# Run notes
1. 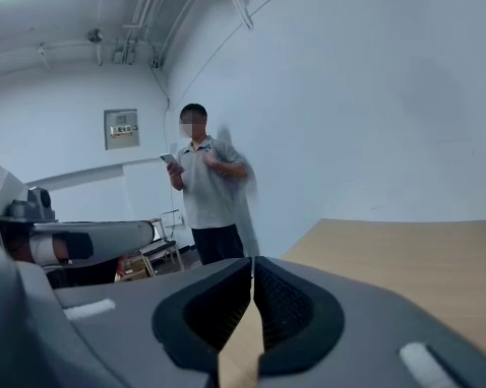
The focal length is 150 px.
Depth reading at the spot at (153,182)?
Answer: about 1.94 metres
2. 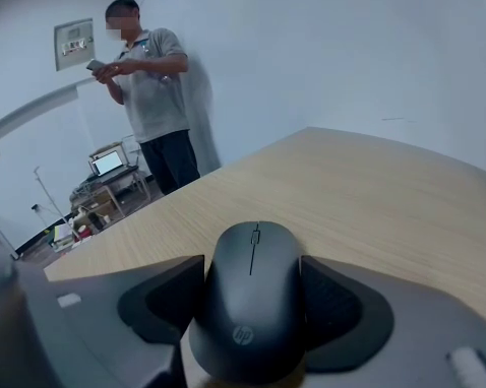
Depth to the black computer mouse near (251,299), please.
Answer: about 0.07 metres
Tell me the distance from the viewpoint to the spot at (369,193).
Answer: about 0.16 metres
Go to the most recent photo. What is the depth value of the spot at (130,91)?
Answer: about 0.56 metres
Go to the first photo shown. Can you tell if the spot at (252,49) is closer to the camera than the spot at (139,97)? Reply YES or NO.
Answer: YES
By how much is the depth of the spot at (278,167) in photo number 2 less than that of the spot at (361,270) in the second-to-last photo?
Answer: 0.07 metres
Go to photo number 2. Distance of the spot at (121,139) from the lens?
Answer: about 1.52 metres
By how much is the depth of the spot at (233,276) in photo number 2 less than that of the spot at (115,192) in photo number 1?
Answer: 1.62 metres
